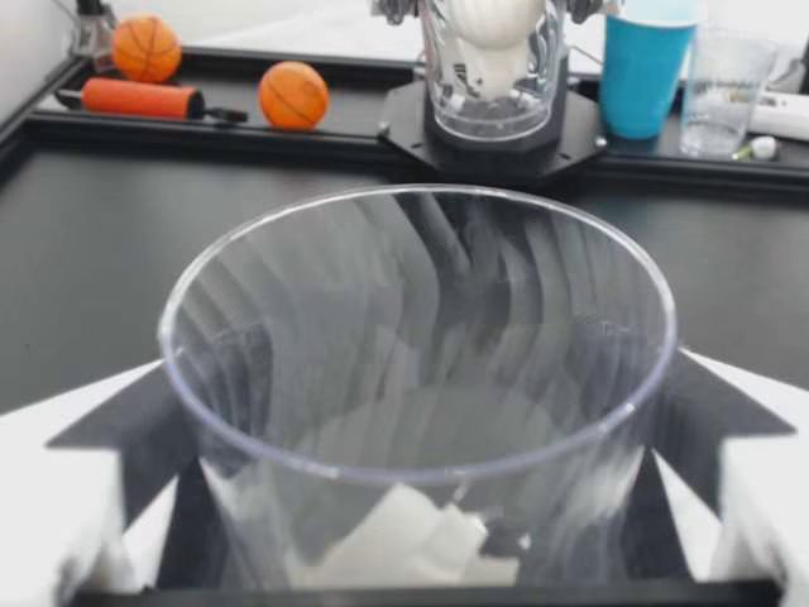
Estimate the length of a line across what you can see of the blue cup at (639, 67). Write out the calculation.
True size ≈ 6.7 cm
Opposite edges: (604, 64), (679, 71)
Size in pixels = √((679 - 604)² + (71 - 64)²) = 75 px
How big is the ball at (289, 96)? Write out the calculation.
True size ≈ 6.2 cm
Opposite edges: (259, 96), (329, 96)
Size in pixels = 329 - 259 = 70 px
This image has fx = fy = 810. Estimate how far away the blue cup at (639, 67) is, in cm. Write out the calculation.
Distance from the camera = focal length × true size / size in pixels = 810 × 6.7 / 75 = 72.4 cm
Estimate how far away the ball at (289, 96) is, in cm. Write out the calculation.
Distance from the camera = focal length × true size / size in pixels = 810 × 6.2 / 70 = 71.7 cm
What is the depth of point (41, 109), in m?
0.722
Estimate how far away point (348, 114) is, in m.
0.766
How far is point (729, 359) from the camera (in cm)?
51.8
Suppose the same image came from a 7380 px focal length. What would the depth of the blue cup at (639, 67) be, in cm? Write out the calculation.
Distance from the camera = focal length × true size / size in pixels = 7380 × 6.7 / 75 = 659.3 cm
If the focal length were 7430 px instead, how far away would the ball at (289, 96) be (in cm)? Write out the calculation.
Distance from the camera = focal length × true size / size in pixels = 7430 × 6.2 / 70 = 658.1 cm
